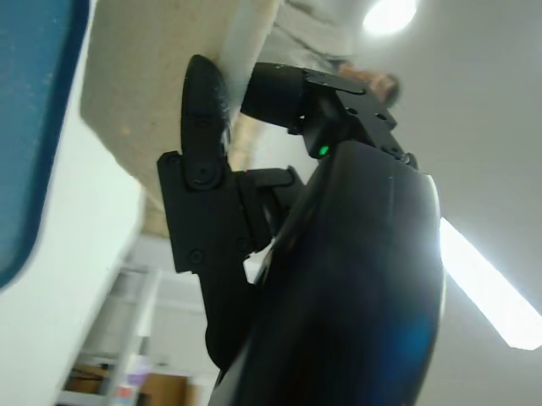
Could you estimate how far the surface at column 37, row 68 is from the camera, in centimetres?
17.3 cm.
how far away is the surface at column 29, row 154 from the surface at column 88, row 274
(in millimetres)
Roughly 300 mm.
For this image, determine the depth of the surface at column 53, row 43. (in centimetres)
Looks like 18.1 cm.
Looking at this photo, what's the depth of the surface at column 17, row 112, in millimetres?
The surface at column 17, row 112 sits about 169 mm away.
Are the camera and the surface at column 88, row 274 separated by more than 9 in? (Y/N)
Y.
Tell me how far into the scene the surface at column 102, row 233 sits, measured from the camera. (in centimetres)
It's about 43.6 cm away.
